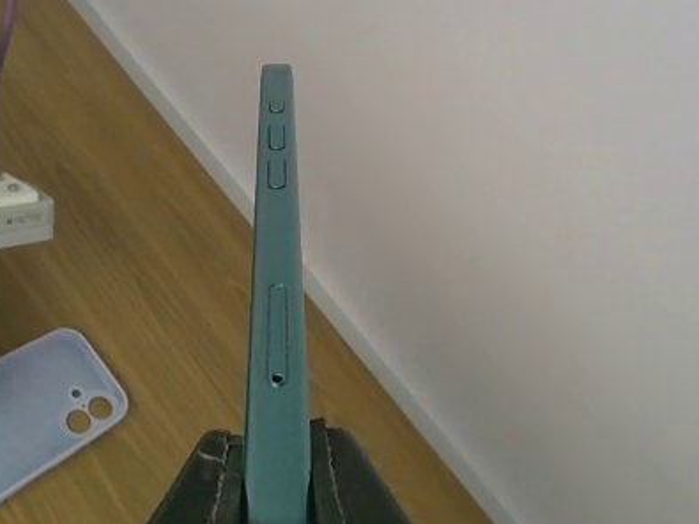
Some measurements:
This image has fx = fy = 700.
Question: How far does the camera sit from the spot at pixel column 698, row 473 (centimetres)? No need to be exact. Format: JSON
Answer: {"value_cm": 50}

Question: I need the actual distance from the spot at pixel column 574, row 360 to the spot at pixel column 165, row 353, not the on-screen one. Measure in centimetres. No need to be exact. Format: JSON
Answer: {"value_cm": 30}

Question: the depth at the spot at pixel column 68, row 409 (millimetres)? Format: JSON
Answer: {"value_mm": 432}

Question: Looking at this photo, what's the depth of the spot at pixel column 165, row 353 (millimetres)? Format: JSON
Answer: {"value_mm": 498}

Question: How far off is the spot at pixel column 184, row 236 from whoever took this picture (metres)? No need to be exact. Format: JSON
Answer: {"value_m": 0.57}

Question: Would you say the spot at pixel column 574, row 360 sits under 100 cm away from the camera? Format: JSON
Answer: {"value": true}

